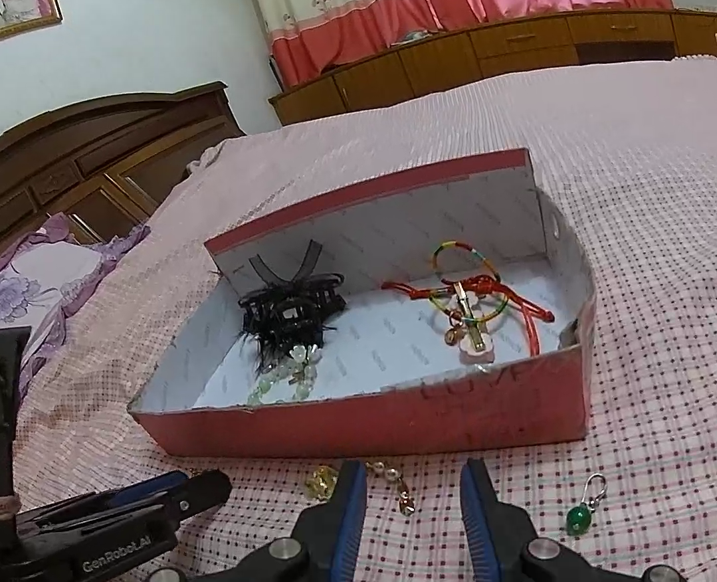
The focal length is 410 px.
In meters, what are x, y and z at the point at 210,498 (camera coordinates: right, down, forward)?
(-0.078, 0.100, 0.178)

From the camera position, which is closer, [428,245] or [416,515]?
[416,515]

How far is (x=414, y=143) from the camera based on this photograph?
2.127 feet

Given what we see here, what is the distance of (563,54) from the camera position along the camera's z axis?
5.288 feet

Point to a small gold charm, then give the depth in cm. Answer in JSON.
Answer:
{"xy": [403, 497], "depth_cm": 15.3}

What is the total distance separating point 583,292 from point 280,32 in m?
2.611

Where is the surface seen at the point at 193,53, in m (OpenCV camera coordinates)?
(-0.821, -1.186, 1.640)

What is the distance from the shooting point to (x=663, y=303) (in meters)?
0.171

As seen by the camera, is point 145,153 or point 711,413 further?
point 145,153

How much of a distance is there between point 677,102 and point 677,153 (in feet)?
0.908

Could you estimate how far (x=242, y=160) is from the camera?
1110 mm

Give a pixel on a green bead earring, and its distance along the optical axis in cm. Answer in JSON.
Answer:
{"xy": [579, 517], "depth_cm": 10.8}

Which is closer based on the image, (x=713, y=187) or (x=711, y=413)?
(x=711, y=413)

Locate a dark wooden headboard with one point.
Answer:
[78,161]

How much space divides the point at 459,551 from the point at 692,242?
0.761 feet

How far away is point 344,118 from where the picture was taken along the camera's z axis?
115.4 centimetres

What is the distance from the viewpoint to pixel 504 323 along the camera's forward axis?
0.215m

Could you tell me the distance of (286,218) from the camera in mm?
304

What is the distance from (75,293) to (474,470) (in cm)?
75.1

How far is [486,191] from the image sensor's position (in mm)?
247
